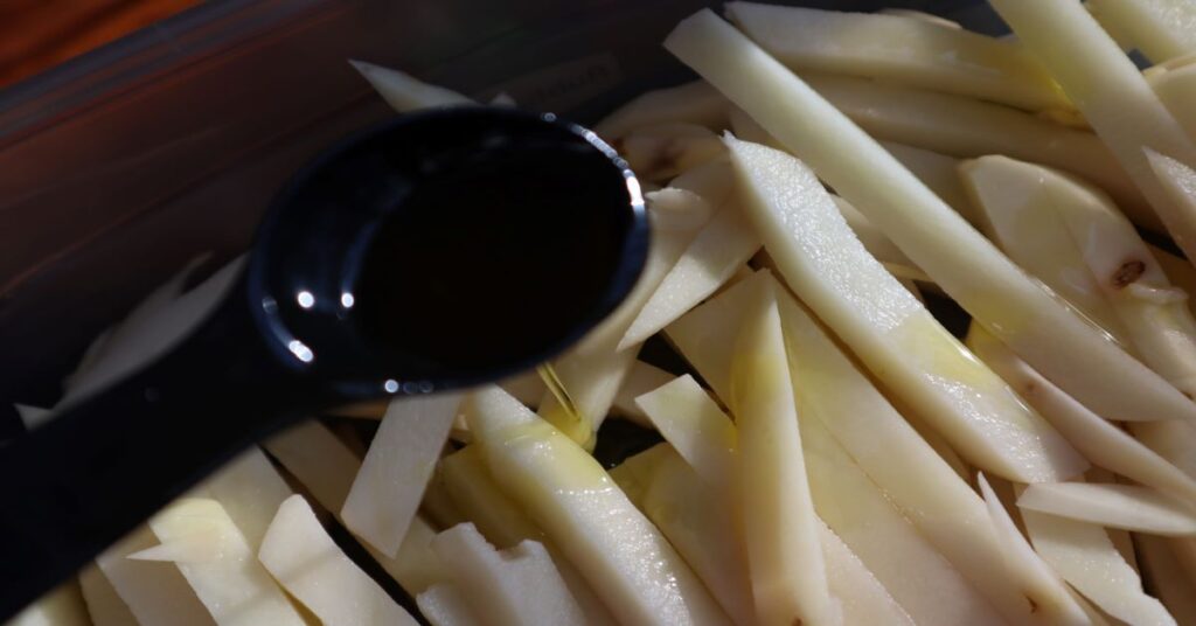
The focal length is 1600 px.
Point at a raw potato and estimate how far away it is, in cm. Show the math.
Position in the image: (892, 326)
Edges: (731, 139), (1047, 480)
Size in pixels = sqrt((1047 - 731)^2 + (480 - 139)^2) = 465 px
True size: about 6.3 cm
Depth = focal length * true size / size in pixels = 1600 * 6.3 / 465 = 21.7 cm
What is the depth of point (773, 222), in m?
0.222
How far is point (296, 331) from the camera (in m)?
0.183
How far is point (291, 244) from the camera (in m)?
0.192
